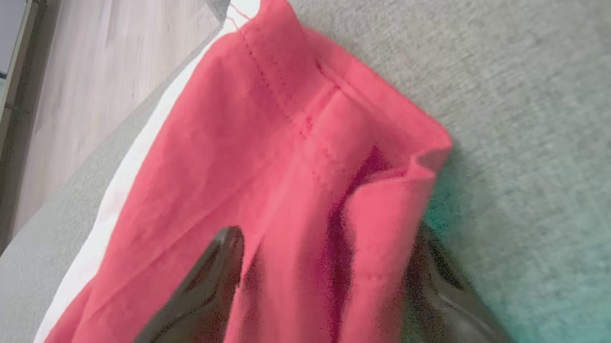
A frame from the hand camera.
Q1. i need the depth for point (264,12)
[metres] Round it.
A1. 0.13 m

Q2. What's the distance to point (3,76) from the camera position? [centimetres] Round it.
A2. 203 cm

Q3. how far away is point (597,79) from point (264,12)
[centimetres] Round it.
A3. 9 cm

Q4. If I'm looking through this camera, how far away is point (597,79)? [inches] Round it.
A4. 3 in

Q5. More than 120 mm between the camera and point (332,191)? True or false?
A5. false

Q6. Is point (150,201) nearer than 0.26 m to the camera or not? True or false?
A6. true

